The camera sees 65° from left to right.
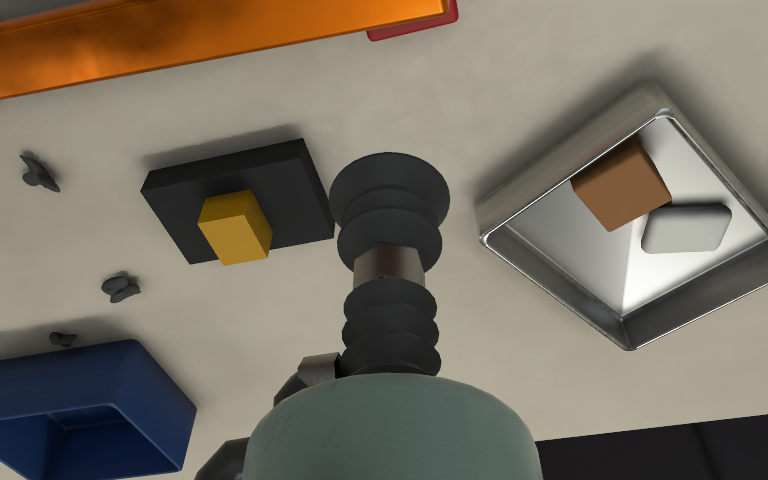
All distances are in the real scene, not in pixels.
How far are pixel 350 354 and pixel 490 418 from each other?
0.03 metres

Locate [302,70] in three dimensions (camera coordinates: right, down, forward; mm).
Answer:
(-61, -128, 455)

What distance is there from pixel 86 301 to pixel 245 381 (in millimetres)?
208

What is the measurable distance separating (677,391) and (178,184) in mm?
639

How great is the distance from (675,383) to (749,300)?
0.16 meters

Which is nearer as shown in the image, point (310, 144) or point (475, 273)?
point (310, 144)

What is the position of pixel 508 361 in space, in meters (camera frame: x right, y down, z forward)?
(0.147, 0.143, 0.712)

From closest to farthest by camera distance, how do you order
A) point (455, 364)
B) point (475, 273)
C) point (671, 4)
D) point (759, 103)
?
point (671, 4) → point (759, 103) → point (475, 273) → point (455, 364)

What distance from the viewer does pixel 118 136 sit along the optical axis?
496mm

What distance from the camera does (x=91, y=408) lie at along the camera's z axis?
77.8 centimetres

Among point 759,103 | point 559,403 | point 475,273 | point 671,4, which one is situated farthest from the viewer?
point 559,403

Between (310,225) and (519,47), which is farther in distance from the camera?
(310,225)

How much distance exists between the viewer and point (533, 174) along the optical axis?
1.636 feet

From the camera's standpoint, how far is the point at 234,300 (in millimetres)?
638

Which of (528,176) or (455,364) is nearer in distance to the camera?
(528,176)

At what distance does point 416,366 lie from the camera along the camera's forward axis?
0.291 feet

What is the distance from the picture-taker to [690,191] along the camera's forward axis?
20.72 inches

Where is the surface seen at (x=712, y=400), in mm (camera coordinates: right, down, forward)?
(418, 204, 768)

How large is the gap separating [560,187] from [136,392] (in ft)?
1.62

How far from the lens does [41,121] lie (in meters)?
0.49

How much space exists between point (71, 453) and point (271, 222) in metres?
0.49

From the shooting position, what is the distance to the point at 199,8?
0.37 metres

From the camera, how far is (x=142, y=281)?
0.62m
